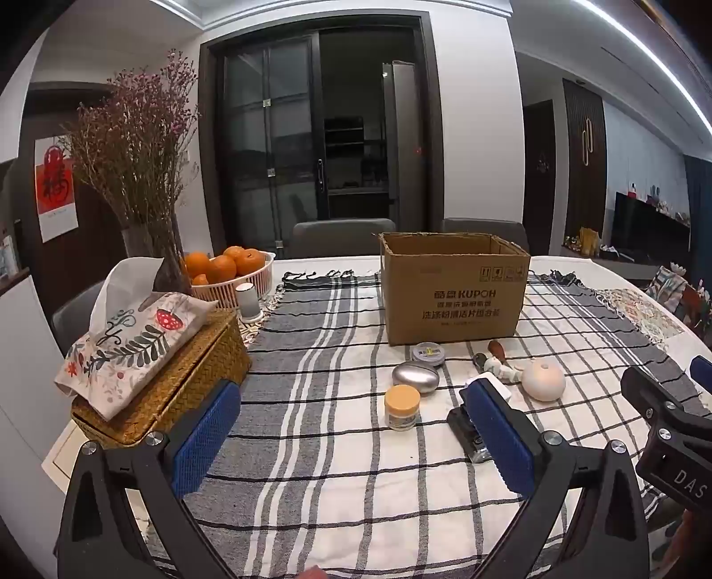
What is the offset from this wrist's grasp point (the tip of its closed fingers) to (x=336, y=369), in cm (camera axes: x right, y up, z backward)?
(-2.4, -6.3, -26.2)

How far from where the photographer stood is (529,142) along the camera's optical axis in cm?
262.8

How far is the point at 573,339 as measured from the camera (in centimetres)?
39.4

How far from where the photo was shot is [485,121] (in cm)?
128.7

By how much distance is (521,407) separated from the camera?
287 millimetres

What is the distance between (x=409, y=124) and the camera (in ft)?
5.048

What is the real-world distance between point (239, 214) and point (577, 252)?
10.293 feet

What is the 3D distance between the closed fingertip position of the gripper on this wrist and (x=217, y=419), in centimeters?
6.8

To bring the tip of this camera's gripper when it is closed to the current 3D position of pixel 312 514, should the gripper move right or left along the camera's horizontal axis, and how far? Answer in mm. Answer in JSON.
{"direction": "left", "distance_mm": 37}

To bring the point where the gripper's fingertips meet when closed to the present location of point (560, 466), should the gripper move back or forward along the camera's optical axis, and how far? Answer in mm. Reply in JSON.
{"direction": "back", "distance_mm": 82}

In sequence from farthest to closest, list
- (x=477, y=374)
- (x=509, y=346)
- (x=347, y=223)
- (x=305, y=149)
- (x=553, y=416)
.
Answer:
1. (x=305, y=149)
2. (x=347, y=223)
3. (x=509, y=346)
4. (x=477, y=374)
5. (x=553, y=416)

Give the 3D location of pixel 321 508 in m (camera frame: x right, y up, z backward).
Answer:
(-0.030, -0.193, -0.203)

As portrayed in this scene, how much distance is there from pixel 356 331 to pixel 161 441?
42.6 cm

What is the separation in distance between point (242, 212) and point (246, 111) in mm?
730

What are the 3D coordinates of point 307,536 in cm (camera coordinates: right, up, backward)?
(-4.0, -20.8, -17.5)

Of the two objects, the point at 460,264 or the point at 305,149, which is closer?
the point at 460,264

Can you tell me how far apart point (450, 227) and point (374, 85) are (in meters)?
1.665

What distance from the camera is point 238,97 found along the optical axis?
1353 mm

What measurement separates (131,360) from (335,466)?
0.795ft

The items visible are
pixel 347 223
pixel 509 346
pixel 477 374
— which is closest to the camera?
pixel 477 374

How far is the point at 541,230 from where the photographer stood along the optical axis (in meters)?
2.753

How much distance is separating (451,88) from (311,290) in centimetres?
155.7

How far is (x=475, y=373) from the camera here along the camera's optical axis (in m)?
0.359

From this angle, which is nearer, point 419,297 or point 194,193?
point 419,297

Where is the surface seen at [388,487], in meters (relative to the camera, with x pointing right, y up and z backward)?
(0.035, -0.180, -0.221)

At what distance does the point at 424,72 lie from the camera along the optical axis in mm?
1213

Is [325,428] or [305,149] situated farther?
[305,149]
